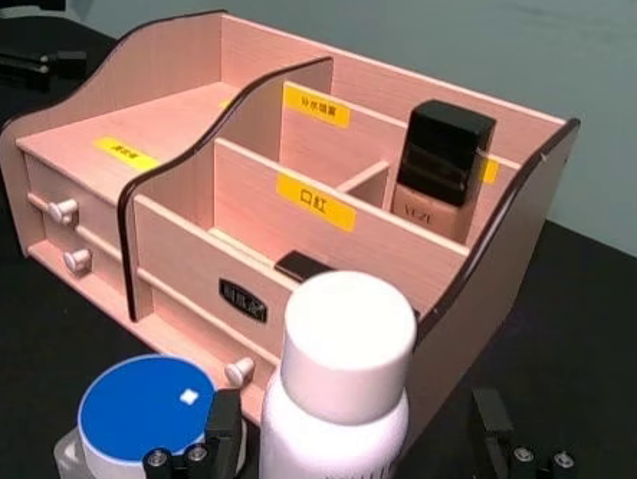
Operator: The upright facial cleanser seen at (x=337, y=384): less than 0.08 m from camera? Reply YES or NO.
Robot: NO
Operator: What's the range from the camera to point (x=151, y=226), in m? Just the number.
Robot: 0.287
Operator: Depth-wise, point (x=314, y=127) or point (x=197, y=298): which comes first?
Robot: point (x=197, y=298)
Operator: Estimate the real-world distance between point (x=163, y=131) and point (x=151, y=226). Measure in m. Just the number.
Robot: 0.106
